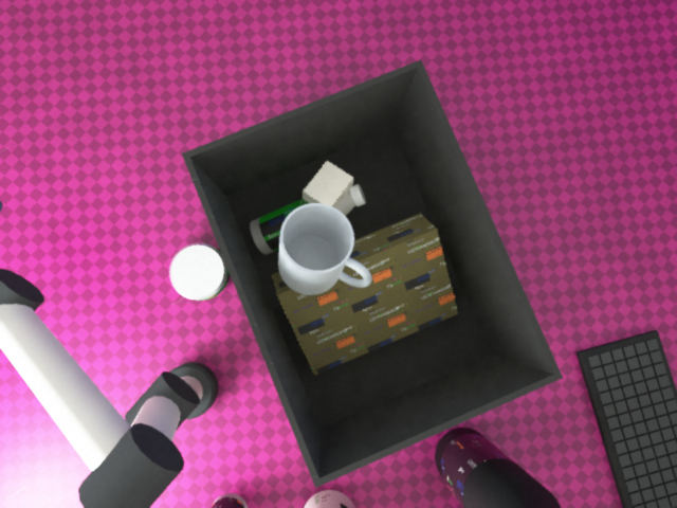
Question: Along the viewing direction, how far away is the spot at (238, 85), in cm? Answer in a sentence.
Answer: Looking through the camera, the spot at (238, 85) is about 81.6 cm away.

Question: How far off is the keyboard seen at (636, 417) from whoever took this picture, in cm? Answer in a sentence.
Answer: The picture puts the keyboard seen at (636, 417) at a depth of 76.9 cm.

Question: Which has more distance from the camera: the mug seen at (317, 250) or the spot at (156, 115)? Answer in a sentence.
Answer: Comparing the spot at (156, 115) with the mug seen at (317, 250), the object at greater depth is the spot at (156, 115).

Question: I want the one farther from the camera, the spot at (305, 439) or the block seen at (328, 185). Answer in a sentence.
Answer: Of the spot at (305, 439) and the block seen at (328, 185), the more distant from the viewpoint is the block seen at (328, 185).

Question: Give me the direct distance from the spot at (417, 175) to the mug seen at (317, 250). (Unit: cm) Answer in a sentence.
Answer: The spot at (417, 175) and the mug seen at (317, 250) sit about 22.3 cm from each other.

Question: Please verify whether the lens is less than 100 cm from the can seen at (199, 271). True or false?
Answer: true

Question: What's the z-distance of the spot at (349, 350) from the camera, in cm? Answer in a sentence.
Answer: In this image, the depth of the spot at (349, 350) is roughly 72.3 cm.

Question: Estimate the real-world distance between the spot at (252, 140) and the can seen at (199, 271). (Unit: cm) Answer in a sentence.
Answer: Going straight from the spot at (252, 140) to the can seen at (199, 271) covers 24.0 cm.

